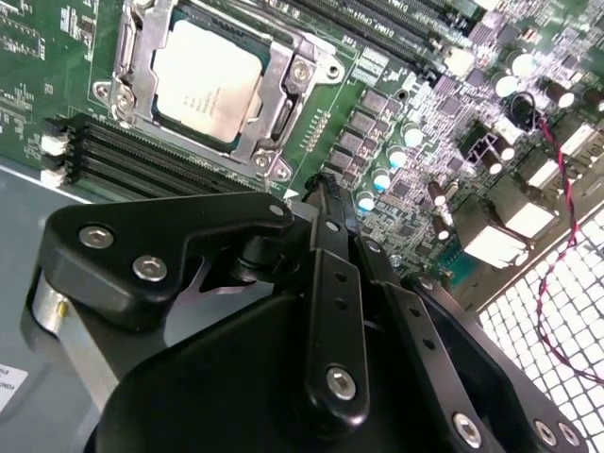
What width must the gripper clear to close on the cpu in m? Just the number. 0.043
